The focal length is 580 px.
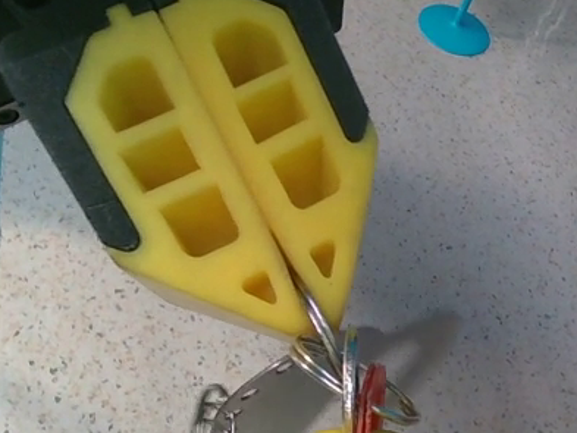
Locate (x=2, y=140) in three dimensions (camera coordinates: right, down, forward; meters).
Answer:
(-0.194, -0.051, 0.418)

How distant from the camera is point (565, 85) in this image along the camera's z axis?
544 mm

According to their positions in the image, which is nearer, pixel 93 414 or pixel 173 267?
pixel 173 267

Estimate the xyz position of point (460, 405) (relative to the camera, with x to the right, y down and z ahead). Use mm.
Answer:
(107, 119, 344)

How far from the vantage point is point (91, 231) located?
0.380 metres

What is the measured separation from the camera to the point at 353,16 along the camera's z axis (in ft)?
1.810

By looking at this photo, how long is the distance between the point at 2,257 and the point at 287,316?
311 millimetres

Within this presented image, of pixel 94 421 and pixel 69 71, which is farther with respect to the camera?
pixel 94 421

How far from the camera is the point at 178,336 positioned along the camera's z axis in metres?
0.347

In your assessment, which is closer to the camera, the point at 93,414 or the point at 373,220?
the point at 93,414

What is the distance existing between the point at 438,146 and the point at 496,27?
0.652 ft

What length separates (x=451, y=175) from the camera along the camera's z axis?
454 millimetres

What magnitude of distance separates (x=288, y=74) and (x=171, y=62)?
0.020 meters

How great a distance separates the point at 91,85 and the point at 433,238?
34.9cm

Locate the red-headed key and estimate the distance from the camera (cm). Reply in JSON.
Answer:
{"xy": [369, 397], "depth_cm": 8.5}

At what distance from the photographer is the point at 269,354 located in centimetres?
34.7

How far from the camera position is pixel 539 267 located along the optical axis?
0.414 metres

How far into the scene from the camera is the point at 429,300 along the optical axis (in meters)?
0.385
